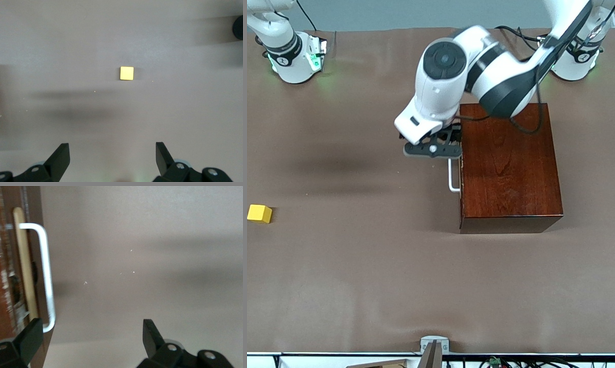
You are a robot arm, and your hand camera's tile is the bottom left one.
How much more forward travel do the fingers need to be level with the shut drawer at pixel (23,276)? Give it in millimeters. 72
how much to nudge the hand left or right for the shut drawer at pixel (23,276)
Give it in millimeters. 99 left
